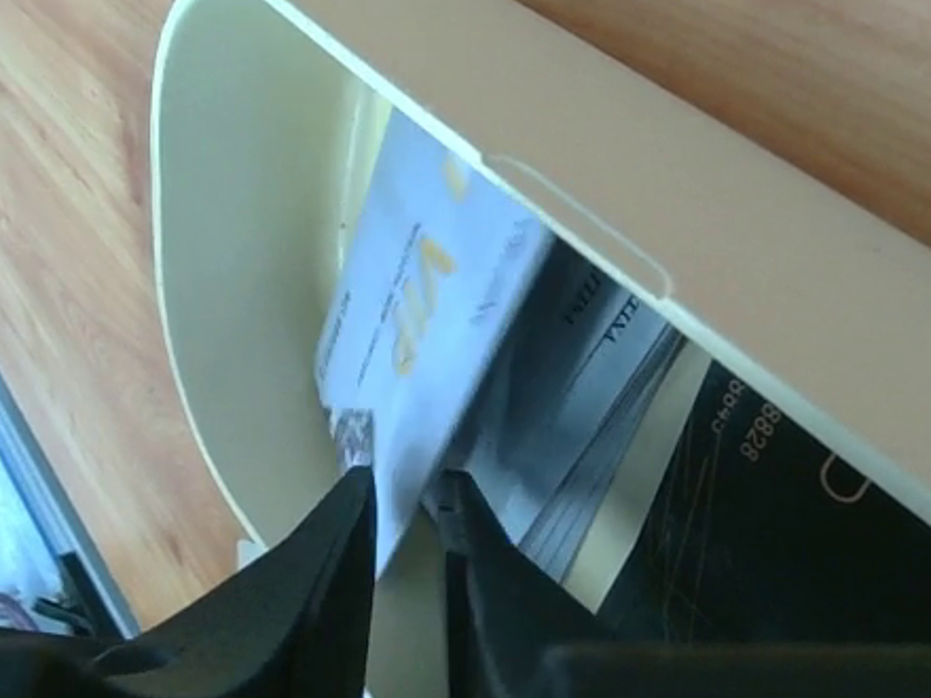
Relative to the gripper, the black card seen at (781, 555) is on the right.
